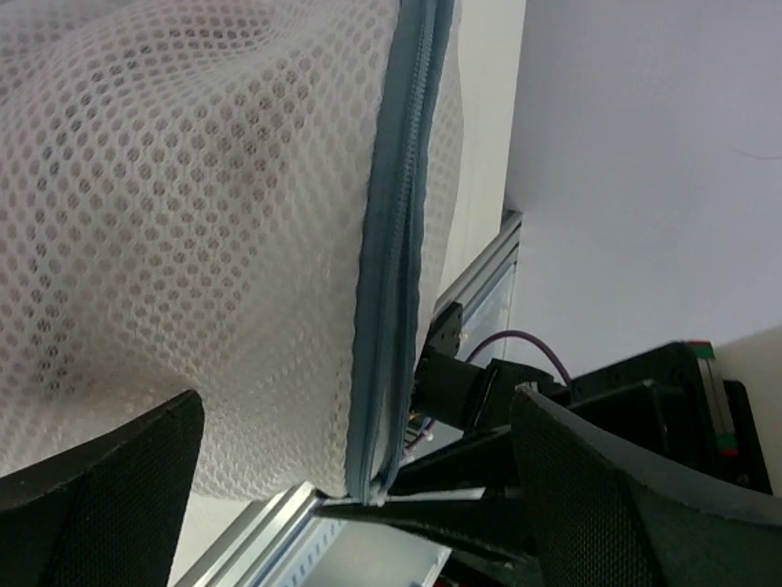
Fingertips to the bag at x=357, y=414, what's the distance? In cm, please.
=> 0.9 cm.
